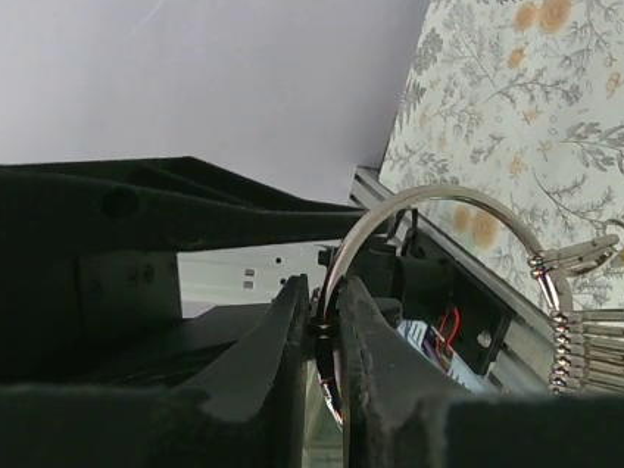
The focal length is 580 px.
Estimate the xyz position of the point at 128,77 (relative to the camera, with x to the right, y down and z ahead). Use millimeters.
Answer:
(-229, -196, 720)

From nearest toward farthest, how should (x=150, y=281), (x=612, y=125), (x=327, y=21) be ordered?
(x=150, y=281)
(x=612, y=125)
(x=327, y=21)

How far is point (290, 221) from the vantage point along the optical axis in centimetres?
15.6

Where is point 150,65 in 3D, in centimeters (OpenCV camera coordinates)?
(-20.2, -21.2, 72.1)

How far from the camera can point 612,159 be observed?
1.348 feet

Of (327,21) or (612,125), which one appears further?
(327,21)

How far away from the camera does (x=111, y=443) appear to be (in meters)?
0.033

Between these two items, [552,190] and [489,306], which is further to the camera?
[489,306]

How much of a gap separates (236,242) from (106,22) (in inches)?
25.11

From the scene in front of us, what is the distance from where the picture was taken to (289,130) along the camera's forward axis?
31.50 inches

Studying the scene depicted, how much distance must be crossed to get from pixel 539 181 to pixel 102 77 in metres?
0.530

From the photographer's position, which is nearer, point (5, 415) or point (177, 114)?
point (5, 415)

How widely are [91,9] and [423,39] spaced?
1.319 ft

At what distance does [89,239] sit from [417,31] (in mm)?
739

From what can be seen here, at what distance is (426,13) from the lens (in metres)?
0.780

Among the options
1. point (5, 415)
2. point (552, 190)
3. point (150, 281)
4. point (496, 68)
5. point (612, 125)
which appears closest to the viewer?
point (5, 415)

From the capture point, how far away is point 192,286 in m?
0.471

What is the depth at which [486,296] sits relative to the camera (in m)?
0.516

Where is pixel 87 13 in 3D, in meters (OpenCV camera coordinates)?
(-0.266, -0.261, 0.679)

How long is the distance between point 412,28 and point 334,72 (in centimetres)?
12.6

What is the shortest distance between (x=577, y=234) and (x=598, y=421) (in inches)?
17.41

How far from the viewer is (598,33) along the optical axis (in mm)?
439

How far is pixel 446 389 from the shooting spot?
0.077 m
